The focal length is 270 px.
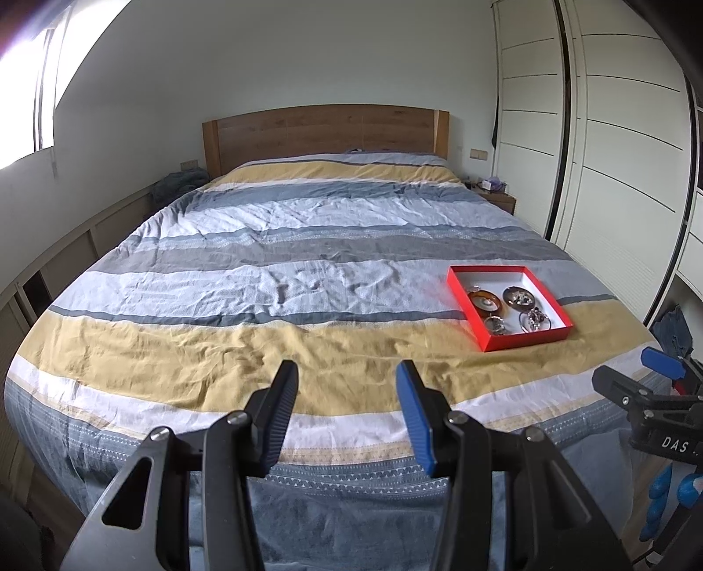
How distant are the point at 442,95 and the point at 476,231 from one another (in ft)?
5.138

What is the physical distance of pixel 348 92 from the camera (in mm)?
1548

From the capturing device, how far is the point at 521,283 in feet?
1.747

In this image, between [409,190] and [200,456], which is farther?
[409,190]

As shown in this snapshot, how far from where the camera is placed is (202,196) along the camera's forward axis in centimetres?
128.1

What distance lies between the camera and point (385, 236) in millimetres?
743

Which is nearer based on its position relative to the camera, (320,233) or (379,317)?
(379,317)

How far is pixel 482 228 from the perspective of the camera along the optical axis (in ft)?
2.743

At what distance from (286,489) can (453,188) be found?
59.46 inches

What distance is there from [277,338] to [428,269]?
0.360 m

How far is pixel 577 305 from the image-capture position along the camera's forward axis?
454 millimetres

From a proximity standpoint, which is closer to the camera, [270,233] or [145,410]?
[145,410]

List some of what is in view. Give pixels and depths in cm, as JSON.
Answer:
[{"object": "red box", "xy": [527, 341], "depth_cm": 36.9}]

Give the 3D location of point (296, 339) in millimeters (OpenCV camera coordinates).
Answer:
(-79, 67, 407)

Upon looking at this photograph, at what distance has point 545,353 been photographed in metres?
0.356

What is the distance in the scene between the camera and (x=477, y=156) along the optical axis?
6.118 feet

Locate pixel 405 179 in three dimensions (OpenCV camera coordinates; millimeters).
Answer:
(341, -686, 1461)

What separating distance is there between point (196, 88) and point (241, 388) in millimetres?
2238
